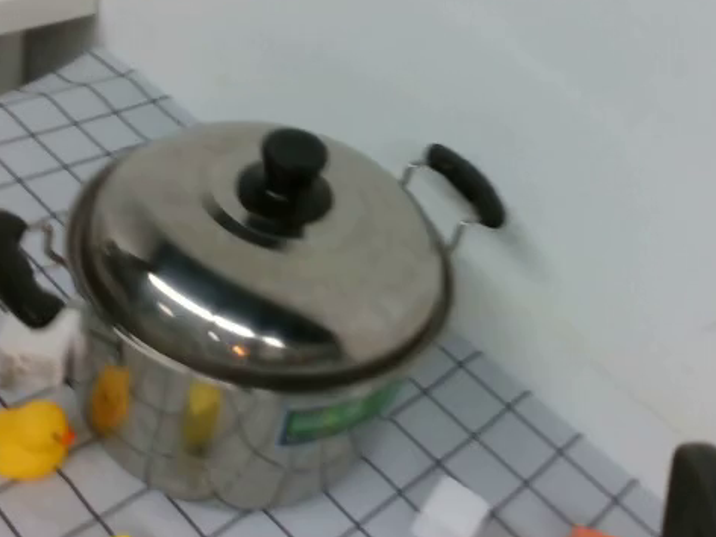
Estimate the real-world distance between the pot @ [252, 434] and pixel [81, 157]. [millimeters]
Answer: Roughly 371 mm
Which of pixel [648, 295] and the pot @ [252, 434] is at the front, depth-wise?
Answer: The pot @ [252, 434]
Pixel [451, 511] — depth? [millimeters]
Answer: Roughly 570 mm
how about pixel [458, 88], is it farther than 1600 mm from the camera
(yes/no)
Answer: No
